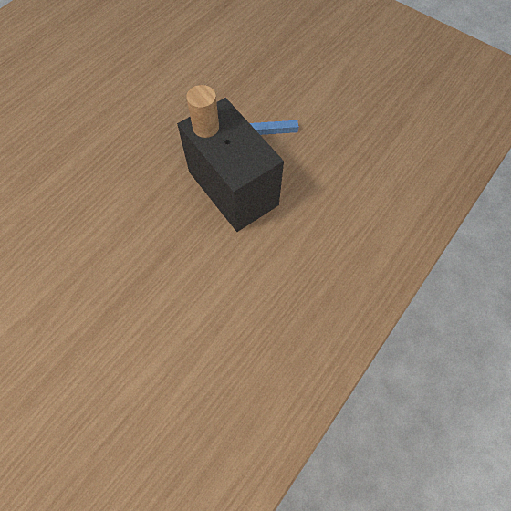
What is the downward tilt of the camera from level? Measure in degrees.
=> 66°
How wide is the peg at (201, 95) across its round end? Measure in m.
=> 0.025 m
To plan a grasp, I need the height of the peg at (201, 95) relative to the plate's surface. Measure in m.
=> 0.038 m
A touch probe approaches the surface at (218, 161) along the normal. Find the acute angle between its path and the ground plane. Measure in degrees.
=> 90°
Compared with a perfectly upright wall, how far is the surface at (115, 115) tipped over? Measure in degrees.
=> 90°
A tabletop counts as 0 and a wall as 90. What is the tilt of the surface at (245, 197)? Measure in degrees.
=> 90°
